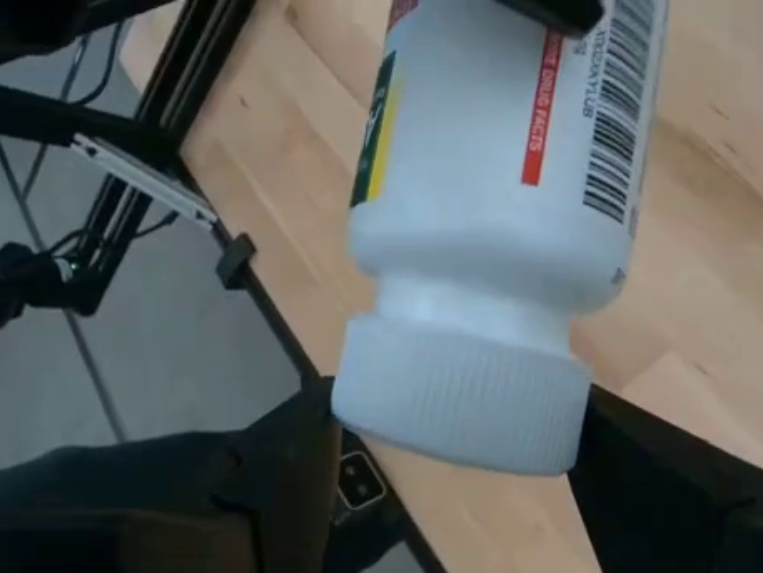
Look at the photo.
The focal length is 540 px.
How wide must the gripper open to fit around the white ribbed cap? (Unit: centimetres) About 1.9 centimeters.
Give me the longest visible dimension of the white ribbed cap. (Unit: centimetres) About 4.1 centimeters.
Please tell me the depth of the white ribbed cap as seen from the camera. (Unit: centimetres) About 8.1 centimeters.
